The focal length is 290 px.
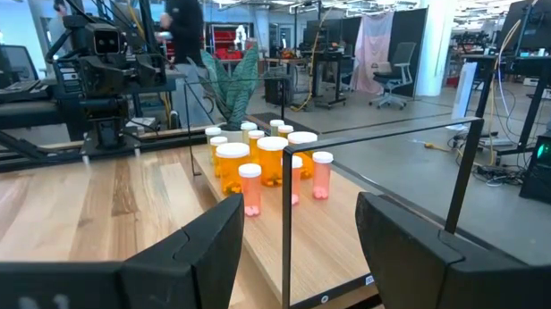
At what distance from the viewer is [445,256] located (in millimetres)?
60

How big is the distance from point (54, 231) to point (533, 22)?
12.770 feet

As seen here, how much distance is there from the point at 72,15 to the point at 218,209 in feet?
2.177

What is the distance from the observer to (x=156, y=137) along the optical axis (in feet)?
2.459

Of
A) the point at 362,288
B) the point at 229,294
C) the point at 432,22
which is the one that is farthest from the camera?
the point at 432,22

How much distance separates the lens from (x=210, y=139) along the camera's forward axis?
0.490 m

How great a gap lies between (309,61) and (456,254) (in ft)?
16.691

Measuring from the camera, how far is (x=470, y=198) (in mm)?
2260

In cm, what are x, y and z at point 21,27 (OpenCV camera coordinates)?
(-277.5, -138.8, 314.5)

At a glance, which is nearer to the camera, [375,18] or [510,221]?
[510,221]

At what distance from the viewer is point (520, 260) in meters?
1.605

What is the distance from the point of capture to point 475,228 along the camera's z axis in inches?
75.04

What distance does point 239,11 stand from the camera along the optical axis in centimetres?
448.2

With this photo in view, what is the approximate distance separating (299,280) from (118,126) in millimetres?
602

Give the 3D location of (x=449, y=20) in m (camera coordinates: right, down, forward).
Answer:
(2.821, -2.170, 4.688)

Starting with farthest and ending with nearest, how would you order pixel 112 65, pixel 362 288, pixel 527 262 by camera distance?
pixel 527 262
pixel 112 65
pixel 362 288

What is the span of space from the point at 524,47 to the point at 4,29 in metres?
5.344

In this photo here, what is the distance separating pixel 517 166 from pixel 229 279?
3.648 m

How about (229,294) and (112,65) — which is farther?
(112,65)

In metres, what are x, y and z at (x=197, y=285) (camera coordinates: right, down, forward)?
(-0.017, 0.029, 0.063)

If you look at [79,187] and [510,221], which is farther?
[510,221]

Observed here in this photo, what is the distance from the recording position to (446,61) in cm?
505.8

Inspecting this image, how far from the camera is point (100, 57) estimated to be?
51.7cm
